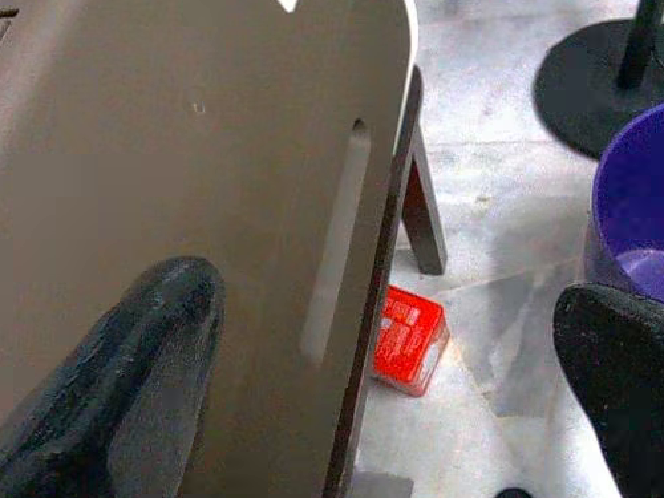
depth check: pixel <219, 75> vs pixel <8, 121>, which is farther
Reply in plain English.
When pixel <219, 75> and pixel <8, 121> are compared by camera distance, the farther is pixel <219, 75>.
I need to know which of pixel <144, 55> and pixel <162, 422> is farther from the camera. Reply in plain English.
Measured from the camera, the farther of pixel <144, 55> and pixel <162, 422> is pixel <144, 55>.
is the camera less than 0.5 m away from pixel <357, 413>
Yes or no?
Yes.
Compared with pixel <185, 333>, is pixel <9, 28> closer to the camera? Yes or no?
No.
